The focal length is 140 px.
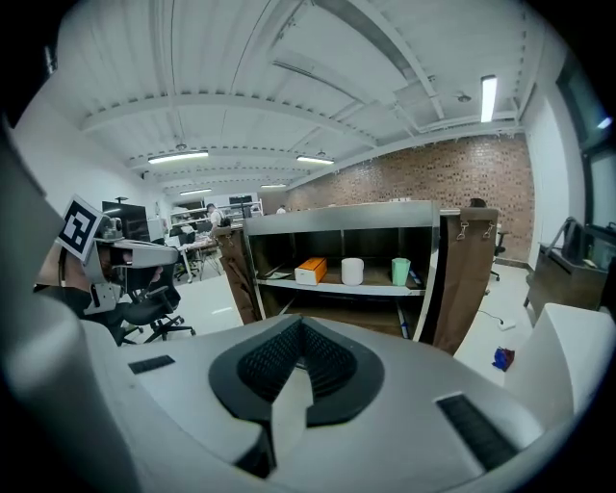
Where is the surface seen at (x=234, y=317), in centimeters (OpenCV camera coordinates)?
(-84.3, 84.2, 148.9)

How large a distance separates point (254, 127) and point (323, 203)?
11.116 ft

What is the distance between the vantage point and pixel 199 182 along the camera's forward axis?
4.16 meters

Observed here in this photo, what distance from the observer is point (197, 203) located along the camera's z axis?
4.77 metres

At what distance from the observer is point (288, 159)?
3.92m

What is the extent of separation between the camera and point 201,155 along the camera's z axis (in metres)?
2.13

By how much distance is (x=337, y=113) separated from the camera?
2082 millimetres

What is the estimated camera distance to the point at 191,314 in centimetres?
152.3

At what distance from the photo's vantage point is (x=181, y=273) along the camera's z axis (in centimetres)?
288.0

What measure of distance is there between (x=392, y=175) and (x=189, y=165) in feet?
17.77

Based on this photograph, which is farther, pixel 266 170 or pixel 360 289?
pixel 266 170

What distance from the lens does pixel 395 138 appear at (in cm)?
277.4

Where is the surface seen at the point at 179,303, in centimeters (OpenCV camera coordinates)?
(-200.6, 92.6, 175.9)

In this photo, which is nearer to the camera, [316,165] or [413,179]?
[413,179]

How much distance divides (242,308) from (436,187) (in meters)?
4.00

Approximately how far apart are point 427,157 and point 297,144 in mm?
3096

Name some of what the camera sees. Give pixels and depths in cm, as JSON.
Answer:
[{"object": "orange box", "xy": [309, 271], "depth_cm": 57.0}]

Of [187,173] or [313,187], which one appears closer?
[187,173]
